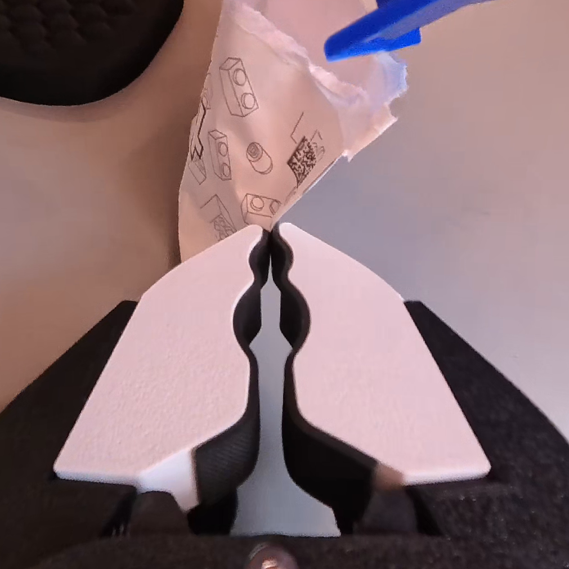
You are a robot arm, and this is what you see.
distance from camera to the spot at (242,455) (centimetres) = 7.4
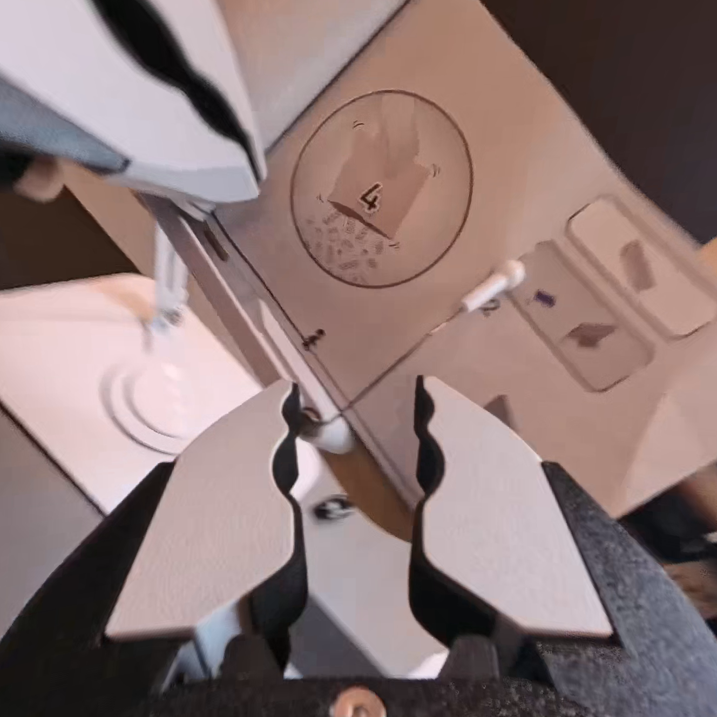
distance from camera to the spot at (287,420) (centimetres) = 10.9
